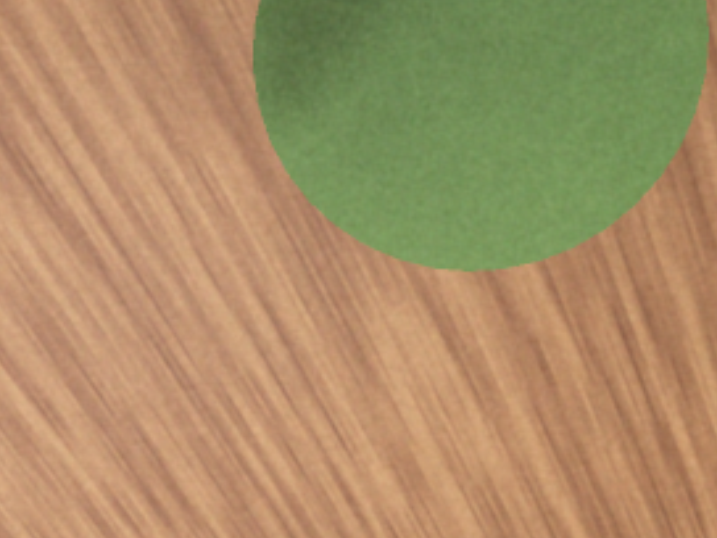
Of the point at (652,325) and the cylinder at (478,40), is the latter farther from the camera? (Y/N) N
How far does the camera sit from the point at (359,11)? around 13.1 cm
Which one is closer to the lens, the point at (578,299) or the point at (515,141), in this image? the point at (515,141)
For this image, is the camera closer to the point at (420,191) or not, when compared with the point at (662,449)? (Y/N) Y
